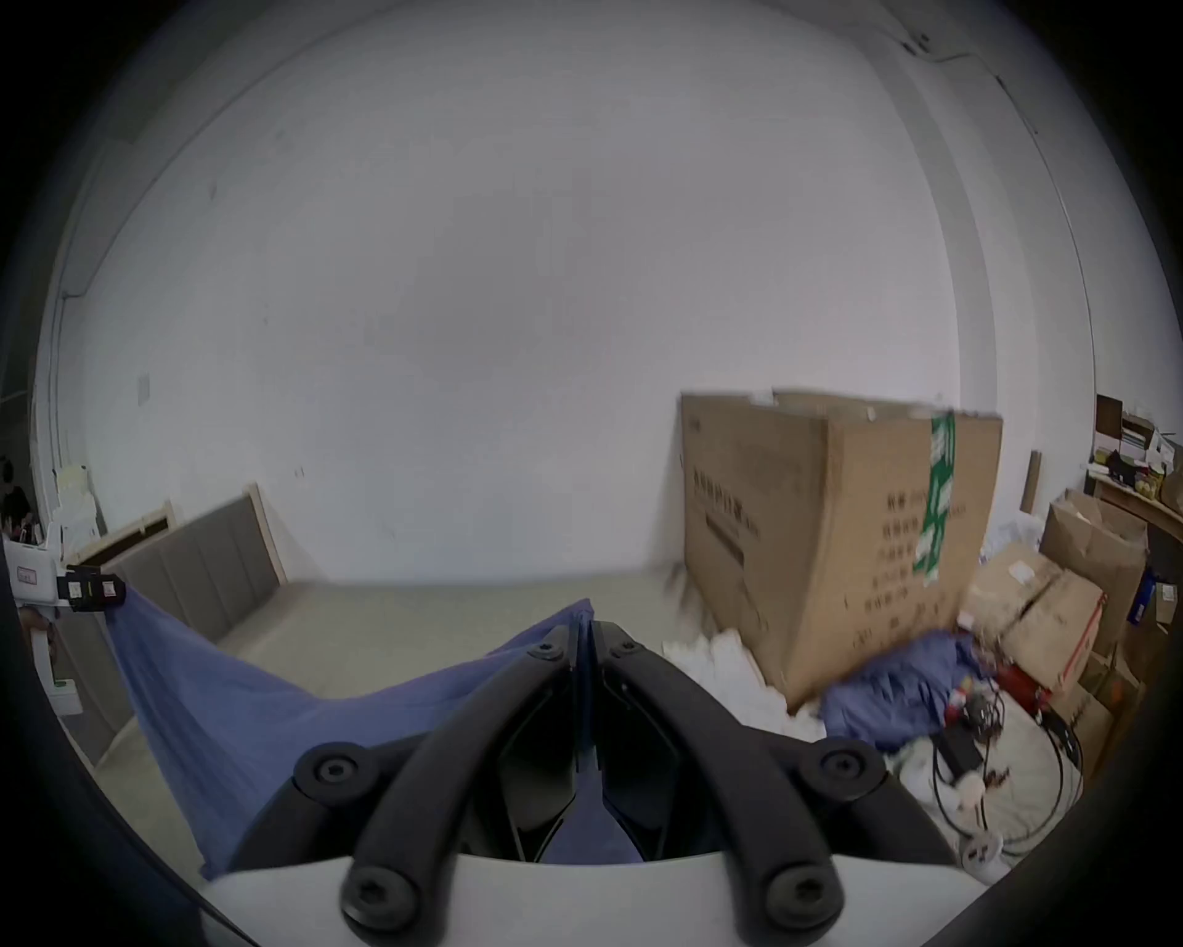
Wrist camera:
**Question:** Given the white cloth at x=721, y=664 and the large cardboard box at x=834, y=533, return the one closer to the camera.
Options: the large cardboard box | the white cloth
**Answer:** the large cardboard box

